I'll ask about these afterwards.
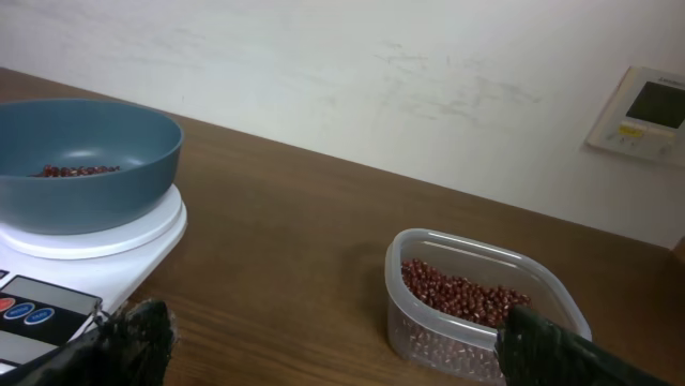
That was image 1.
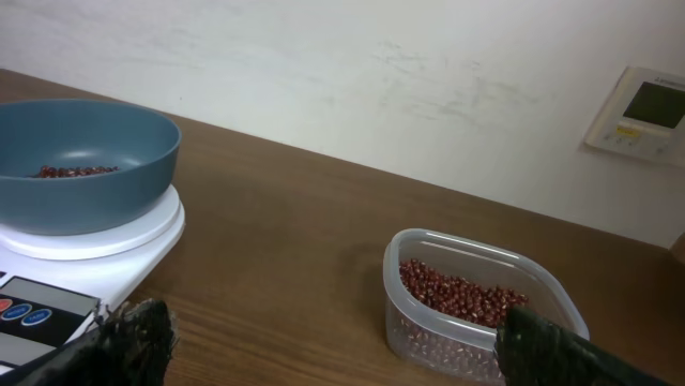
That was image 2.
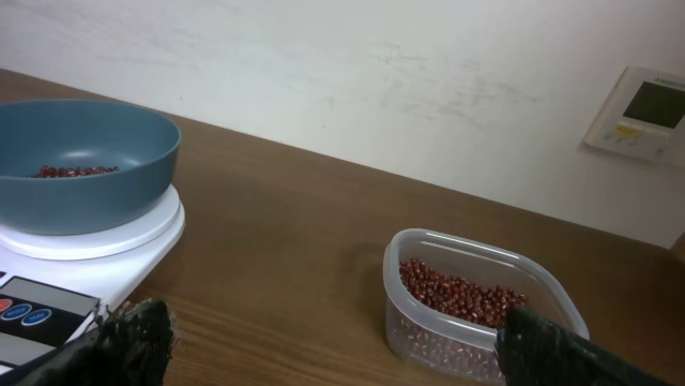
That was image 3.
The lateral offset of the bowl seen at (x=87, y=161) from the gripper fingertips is 26.6 cm to the left.
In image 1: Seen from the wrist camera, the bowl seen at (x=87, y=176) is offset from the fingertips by 17.7 cm to the left.
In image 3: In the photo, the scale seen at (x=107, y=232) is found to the left of the gripper.
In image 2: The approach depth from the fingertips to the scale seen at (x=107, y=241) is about 16.8 cm.
